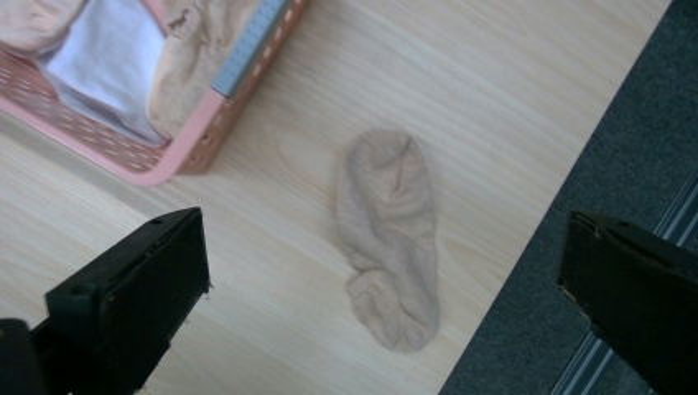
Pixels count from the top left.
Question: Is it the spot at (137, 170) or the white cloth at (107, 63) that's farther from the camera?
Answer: The white cloth at (107, 63)

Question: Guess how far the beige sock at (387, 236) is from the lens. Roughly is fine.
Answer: 28 centimeters

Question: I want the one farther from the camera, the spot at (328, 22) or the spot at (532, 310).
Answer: The spot at (532, 310)

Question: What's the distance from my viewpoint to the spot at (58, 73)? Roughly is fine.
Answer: 23 centimeters

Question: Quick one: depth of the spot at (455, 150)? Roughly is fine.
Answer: 28 centimeters

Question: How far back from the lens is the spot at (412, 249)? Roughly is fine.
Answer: 28 centimeters

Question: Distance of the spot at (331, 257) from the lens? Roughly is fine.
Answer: 28 centimeters

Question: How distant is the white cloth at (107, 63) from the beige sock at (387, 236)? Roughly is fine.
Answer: 23 centimeters

